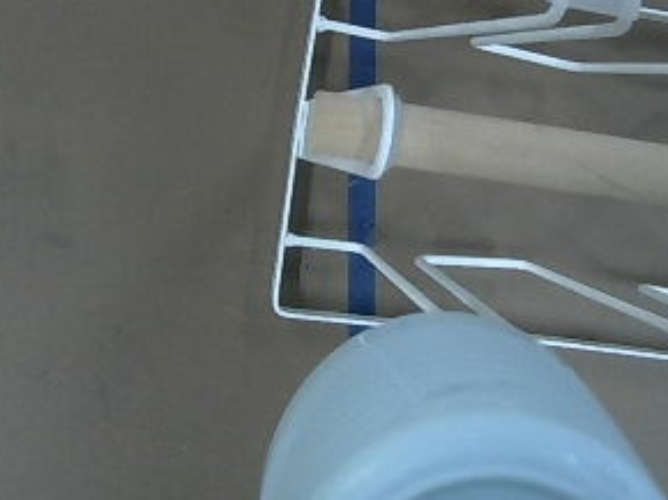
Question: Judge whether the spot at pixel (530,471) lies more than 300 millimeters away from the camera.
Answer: No

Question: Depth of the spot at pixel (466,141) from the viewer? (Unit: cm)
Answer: About 22.1 centimeters

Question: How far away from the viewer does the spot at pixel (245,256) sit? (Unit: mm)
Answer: About 392 millimeters

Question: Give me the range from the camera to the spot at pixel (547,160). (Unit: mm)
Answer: About 223 millimeters

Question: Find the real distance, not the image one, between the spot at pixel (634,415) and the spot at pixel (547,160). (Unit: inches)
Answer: About 8.8 inches

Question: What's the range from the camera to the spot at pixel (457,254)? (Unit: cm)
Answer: About 40.1 centimeters

